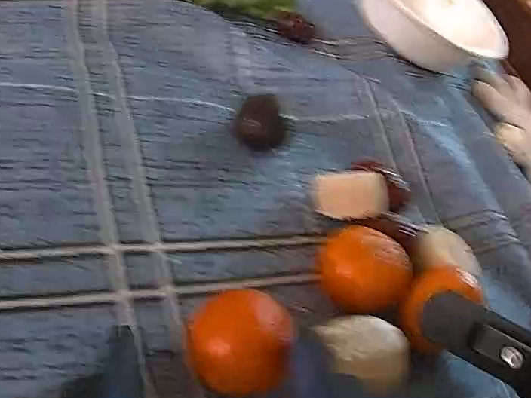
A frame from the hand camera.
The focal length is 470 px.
Find the true width of the dark round fruit at <262, 126>. A rough figure will do. Spell it out. Two centimetres.
Distance of the white bowl from the lens? A rough figure will do. Spell it out. Thirty centimetres.
I want to know how far the dark round fruit at <262, 126> is from the camera. A rough figure will do. Spell it out. Nineteen centimetres.
